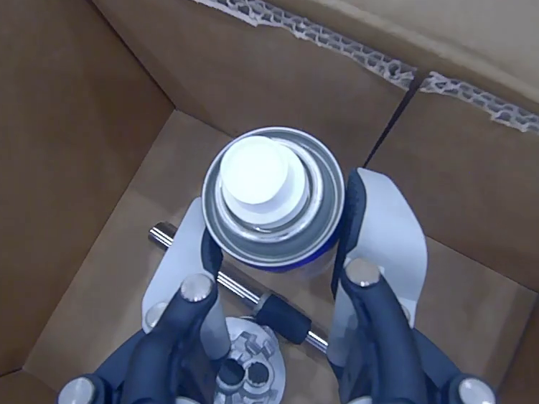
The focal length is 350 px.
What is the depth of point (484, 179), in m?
0.129
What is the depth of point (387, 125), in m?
0.128
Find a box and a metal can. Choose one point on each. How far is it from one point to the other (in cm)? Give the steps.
Box: pixel (50, 73), depth ≈ 15.7 cm
Metal can: pixel (273, 191), depth ≈ 8.9 cm
Offset across the image ≈ 11.8 cm
Depth offset = 15.7 - 8.9 = 6.8 cm
Total distance = sqrt(offset across the image^2 + depth offset^2) = sqrt(11.8^2 + 6.8^2) = 13.6 cm
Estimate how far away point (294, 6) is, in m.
0.097
